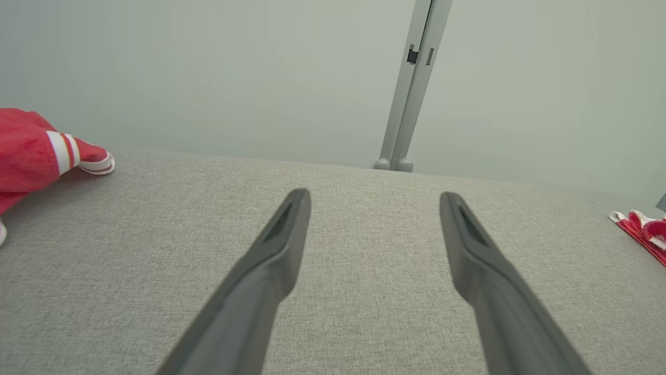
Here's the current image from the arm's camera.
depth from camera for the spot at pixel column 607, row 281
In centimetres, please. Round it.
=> 29
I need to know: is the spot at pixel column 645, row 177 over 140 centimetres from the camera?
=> no
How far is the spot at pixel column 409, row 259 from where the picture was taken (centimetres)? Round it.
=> 28
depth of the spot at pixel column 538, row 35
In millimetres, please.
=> 589
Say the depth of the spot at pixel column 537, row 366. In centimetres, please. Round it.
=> 6
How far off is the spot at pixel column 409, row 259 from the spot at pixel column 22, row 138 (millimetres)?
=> 309
